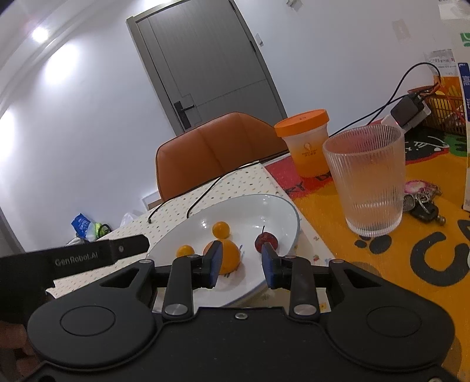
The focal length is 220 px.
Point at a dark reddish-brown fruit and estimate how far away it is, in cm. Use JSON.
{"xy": [263, 235], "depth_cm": 23.9}
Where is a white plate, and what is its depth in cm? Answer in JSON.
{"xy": [247, 212], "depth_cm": 30.7}
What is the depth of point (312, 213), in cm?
28.7
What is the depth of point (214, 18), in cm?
134.8
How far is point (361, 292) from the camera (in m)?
0.060
